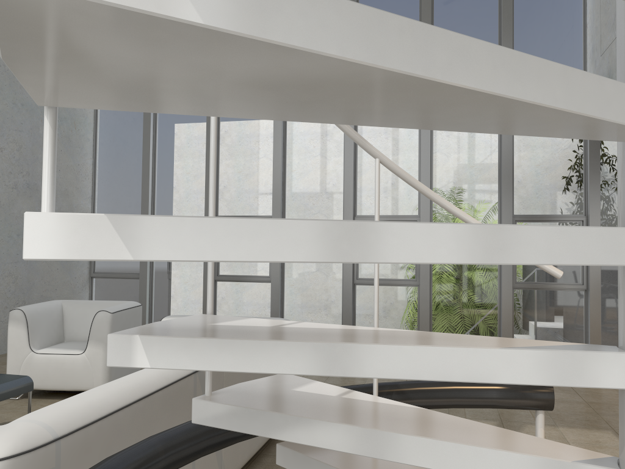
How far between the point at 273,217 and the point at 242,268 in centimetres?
80

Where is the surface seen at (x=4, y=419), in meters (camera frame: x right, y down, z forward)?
(-2.08, 1.25, 3.66)

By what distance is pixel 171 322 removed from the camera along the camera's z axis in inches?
46.3

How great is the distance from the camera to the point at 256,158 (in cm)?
699

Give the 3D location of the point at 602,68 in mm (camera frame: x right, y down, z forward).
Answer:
(2953, -1696, 5518)

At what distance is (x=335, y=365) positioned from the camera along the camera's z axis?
0.94m

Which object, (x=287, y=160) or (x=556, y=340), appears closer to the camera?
(x=556, y=340)

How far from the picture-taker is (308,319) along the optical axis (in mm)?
6757

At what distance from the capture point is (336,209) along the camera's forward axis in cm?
673

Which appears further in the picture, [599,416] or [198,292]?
[198,292]

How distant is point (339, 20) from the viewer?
518 mm

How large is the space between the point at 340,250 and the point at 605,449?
3289 mm

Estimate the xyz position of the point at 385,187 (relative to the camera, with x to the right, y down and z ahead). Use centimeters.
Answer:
(89, -57, 660)

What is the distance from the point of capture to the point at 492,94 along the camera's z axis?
2.06 ft

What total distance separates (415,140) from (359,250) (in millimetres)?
6019

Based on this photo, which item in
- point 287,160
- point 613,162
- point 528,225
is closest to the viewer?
point 528,225

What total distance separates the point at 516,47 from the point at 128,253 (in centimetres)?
658

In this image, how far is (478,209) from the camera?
6.34 metres

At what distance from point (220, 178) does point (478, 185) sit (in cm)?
325

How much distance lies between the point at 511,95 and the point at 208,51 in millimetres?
360

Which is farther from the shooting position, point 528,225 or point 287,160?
point 287,160

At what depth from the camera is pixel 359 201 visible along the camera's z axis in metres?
6.67

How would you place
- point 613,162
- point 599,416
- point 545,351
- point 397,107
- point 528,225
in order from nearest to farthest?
point 397,107 < point 528,225 < point 545,351 < point 599,416 < point 613,162
